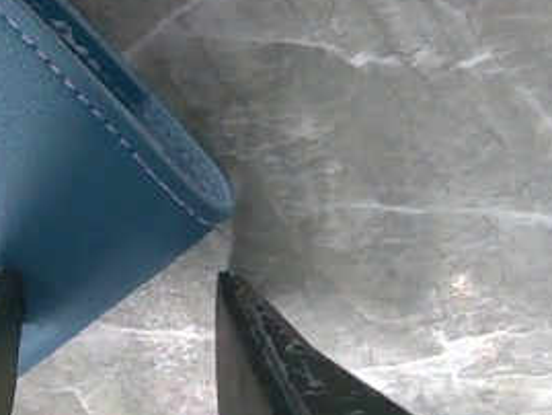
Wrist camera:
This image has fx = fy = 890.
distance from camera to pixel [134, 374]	7 in
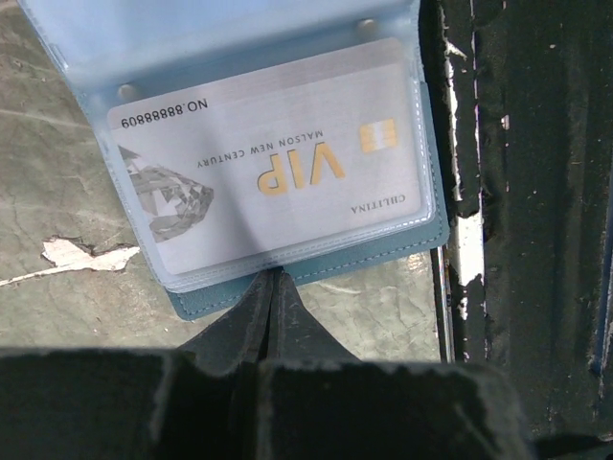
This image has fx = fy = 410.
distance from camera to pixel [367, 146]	5 in
